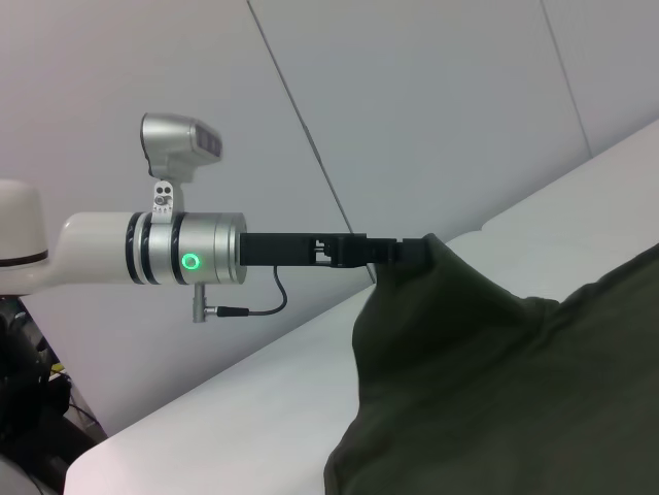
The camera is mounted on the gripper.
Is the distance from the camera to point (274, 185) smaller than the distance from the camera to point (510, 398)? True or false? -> false
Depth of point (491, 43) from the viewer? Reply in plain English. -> Roughly 33.7 inches from the viewpoint.
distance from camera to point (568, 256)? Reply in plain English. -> Depth: 26.0 inches.
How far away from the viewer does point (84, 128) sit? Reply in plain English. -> 28.0 inches, roughly.
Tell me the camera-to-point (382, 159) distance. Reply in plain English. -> Its depth is about 32.9 inches.
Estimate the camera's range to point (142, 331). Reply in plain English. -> I'd estimate 30.6 inches.
